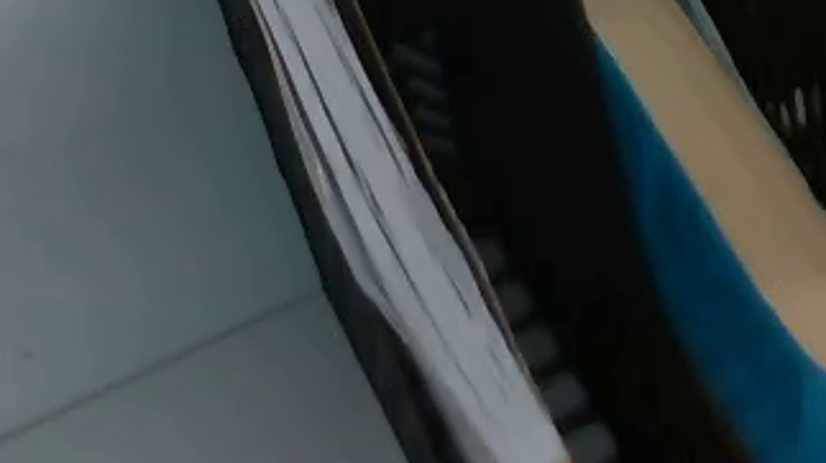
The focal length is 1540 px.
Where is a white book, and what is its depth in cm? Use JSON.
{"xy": [413, 267], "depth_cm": 35.5}
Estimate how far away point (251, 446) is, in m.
0.65
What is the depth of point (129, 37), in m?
0.49
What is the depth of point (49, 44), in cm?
48.0
